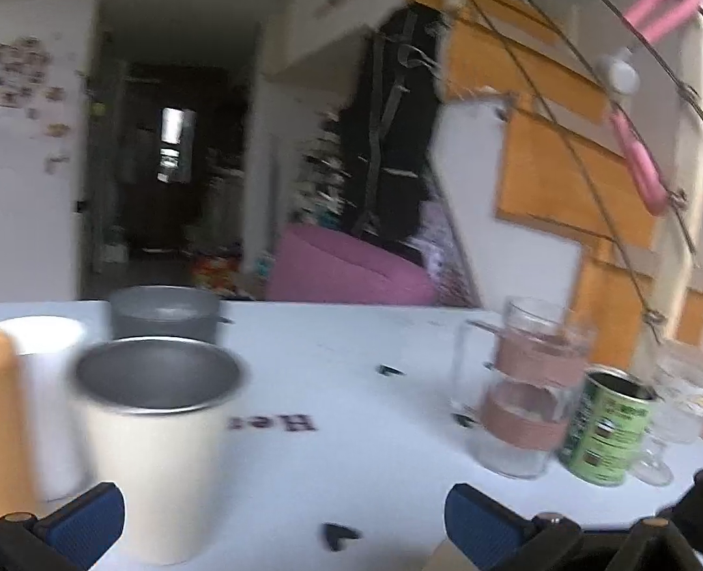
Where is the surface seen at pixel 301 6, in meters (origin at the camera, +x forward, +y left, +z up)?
(2.061, 0.185, 1.360)

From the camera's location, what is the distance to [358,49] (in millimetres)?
1766

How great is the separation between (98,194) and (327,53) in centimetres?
238.8

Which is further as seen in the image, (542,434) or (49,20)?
(49,20)

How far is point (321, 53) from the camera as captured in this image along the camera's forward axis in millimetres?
1910

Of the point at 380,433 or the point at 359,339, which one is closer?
the point at 380,433

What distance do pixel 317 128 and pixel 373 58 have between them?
1455 mm

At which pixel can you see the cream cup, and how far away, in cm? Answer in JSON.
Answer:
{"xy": [154, 439], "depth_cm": 17.9}

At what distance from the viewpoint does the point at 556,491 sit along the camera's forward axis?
0.338 metres

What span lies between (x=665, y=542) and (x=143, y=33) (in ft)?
13.052

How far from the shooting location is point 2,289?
239.4 cm

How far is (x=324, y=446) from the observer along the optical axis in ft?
1.167

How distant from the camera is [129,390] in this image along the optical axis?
0.731 ft

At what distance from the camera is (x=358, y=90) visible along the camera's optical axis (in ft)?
4.464

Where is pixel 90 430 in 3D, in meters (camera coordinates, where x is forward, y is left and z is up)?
(0.180, 0.112, -0.059)

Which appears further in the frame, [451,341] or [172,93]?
[172,93]

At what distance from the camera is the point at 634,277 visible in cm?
63.7

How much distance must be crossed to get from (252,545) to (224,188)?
3760 millimetres
